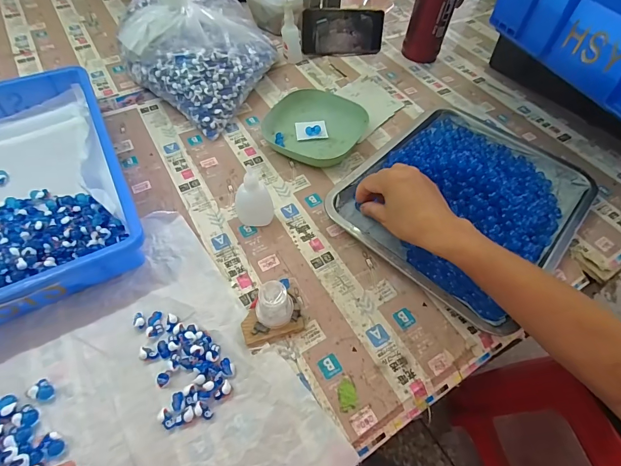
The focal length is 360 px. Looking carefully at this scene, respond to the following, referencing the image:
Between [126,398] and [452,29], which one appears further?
[452,29]

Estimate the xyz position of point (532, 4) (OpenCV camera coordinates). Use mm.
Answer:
(337, -347, 518)

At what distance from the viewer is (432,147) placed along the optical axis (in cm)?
49.7

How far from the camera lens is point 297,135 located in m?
0.55

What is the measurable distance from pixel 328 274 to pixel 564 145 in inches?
18.26

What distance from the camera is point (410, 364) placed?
363 millimetres

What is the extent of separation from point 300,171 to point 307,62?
273 millimetres

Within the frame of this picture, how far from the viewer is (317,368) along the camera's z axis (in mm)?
361

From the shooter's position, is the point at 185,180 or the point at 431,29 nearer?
the point at 185,180

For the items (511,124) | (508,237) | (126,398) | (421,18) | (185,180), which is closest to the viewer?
(126,398)

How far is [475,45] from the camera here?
75.1 cm

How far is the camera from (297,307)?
38.4cm

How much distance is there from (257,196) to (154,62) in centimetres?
30.2

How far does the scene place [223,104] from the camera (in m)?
0.53

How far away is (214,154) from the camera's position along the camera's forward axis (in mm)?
525

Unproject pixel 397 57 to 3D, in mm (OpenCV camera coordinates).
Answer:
(176, -353, 695)

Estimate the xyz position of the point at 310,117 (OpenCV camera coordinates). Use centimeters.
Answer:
(0.1, -18.6, 56.2)

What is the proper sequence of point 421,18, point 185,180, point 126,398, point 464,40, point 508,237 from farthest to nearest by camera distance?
point 464,40 → point 421,18 → point 185,180 → point 508,237 → point 126,398

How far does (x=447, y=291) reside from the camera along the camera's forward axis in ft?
1.29

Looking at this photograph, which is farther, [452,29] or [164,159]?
[452,29]

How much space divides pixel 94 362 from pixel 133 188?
0.23 m

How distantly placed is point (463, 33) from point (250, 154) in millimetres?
597

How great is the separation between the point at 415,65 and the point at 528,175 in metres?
0.34
